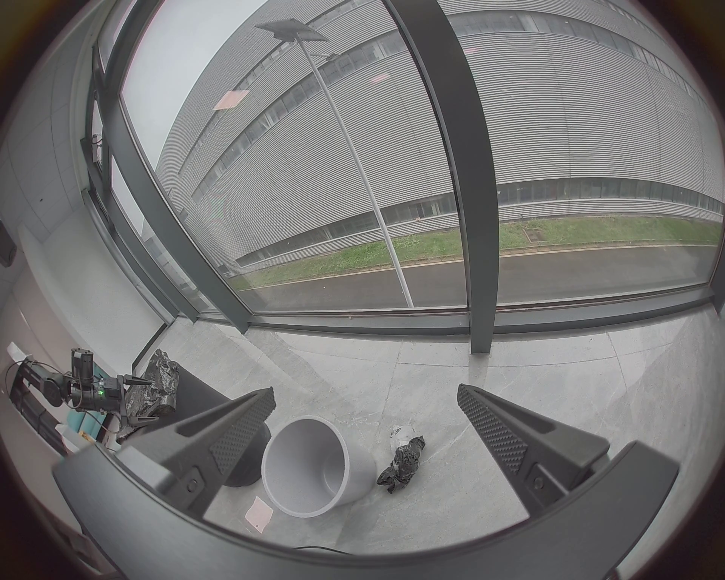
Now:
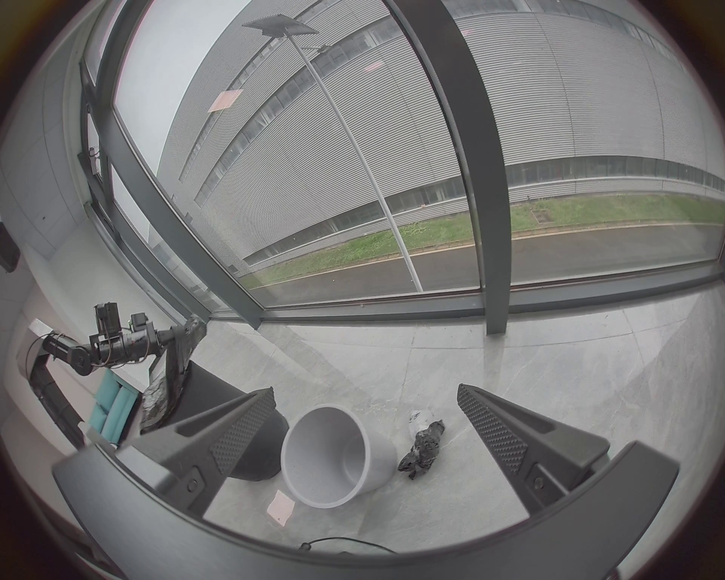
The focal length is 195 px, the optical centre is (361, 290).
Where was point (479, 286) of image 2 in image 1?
[466, 305]
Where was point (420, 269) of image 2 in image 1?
[411, 282]
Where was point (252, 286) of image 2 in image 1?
[242, 287]
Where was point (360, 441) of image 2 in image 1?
[340, 454]
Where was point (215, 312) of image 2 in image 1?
[202, 312]
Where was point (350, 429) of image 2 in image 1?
[331, 441]
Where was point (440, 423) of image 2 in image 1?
[420, 439]
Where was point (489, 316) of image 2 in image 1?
[474, 336]
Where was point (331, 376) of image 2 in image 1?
[316, 387]
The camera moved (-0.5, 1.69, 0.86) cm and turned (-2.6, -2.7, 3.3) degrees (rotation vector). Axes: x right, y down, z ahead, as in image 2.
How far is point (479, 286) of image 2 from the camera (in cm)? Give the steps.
Match in image 1: (466, 305)
Lens distortion: too large to triangulate
Estimated depth ≈ 61.4 cm
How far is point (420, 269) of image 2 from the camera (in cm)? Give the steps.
Match in image 1: (411, 282)
Lens distortion: small
Corrected for the turn = (411, 282) rotated by (2.6, 2.7, -3.3) degrees = (420, 270)
Disparity in y = 270 − 269 = 1 px, too small to triangulate
Estimated depth ≈ 65.3 cm
